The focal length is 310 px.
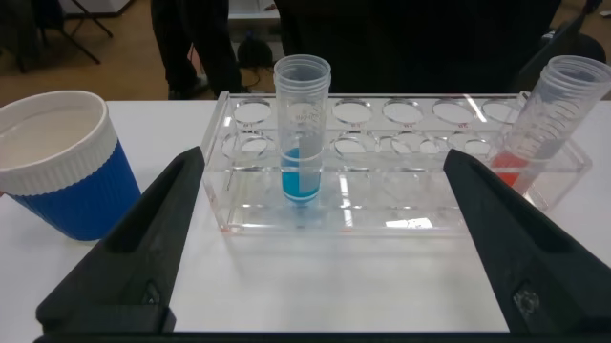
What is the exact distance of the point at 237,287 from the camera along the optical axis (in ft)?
0.67

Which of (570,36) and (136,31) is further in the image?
(136,31)

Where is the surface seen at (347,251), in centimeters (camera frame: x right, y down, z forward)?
(3.4, 5.7, 21.9)

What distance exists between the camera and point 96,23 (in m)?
2.12

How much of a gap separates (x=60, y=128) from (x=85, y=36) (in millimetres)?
2559

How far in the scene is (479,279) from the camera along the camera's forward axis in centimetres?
20.3

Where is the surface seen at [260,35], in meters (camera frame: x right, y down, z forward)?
(-0.228, -0.779, 1.775)

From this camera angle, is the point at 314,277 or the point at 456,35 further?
the point at 456,35

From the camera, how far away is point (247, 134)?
231 mm

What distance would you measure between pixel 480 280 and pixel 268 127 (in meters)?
0.18

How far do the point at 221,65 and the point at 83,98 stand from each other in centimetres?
124.3

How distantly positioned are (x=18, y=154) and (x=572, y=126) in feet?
1.08

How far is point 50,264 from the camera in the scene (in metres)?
0.21

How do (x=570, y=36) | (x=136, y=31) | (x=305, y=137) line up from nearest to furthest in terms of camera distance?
(x=305, y=137)
(x=570, y=36)
(x=136, y=31)

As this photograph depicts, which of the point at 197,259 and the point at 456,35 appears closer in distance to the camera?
the point at 197,259

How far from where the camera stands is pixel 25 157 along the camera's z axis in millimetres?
195

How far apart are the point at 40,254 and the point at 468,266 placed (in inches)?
11.92

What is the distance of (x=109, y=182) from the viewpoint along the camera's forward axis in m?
0.20

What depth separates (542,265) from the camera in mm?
77

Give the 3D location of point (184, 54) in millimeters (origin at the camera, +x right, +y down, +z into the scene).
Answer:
(-552, -557, 1474)

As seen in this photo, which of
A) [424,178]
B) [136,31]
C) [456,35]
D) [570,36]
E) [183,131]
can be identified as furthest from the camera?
[136,31]

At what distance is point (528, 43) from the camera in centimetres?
48.6

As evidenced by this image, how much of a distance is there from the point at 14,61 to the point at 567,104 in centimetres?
271.8
